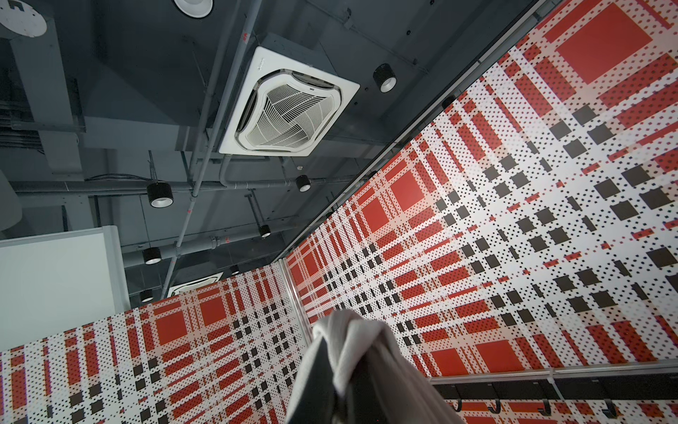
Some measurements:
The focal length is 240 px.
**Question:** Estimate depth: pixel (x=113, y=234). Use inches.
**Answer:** Close to 29.9 in.

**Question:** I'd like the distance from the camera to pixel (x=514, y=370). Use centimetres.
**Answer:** It's about 45.5 cm away.

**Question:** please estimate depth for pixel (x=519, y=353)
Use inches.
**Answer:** Around 17.6 in.

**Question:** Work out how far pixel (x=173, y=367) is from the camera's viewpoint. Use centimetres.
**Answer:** 66.4 cm, roughly.

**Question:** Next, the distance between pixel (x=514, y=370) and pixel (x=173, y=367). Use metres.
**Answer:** The distance is about 0.842 m.

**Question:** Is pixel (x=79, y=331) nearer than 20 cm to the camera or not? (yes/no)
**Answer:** no

